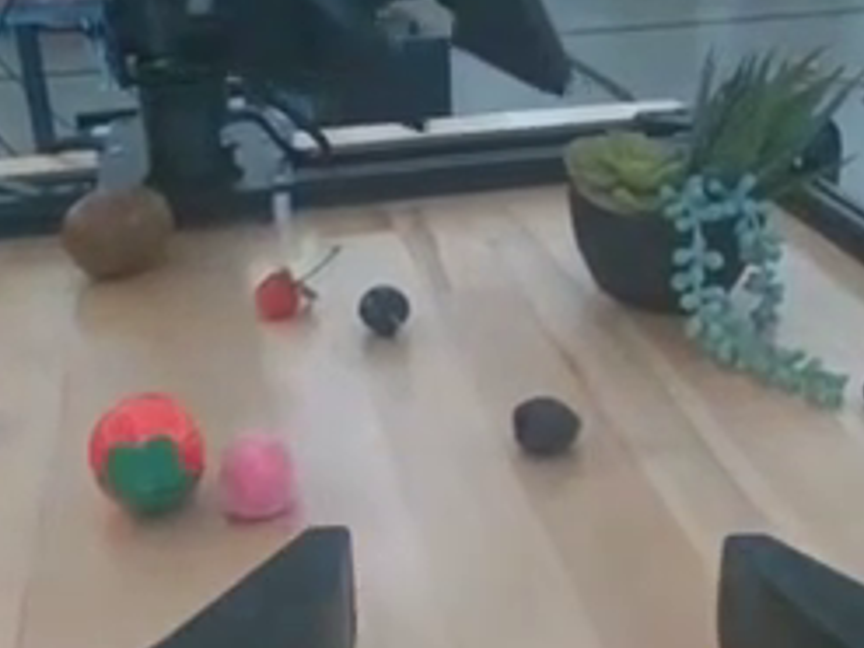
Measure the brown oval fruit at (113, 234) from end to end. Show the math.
Physical size ≈ 5.8 cm
Endpoints: (72, 255), (166, 208)
Size in pixels = sqrt((166 - 72)^2 + (255 - 208)^2) = 105 px
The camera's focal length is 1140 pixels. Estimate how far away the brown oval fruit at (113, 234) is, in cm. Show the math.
Distance = focal length * physical size / size in pixels = 1140 * 5.8 / 105 = 63.0 cm
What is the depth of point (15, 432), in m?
0.49
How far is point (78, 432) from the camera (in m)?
0.48
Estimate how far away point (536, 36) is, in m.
0.42
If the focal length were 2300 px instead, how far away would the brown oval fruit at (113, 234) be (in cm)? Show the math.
Distance = focal length * physical size / size in pixels = 2300 * 5.8 / 105 = 127.0 cm
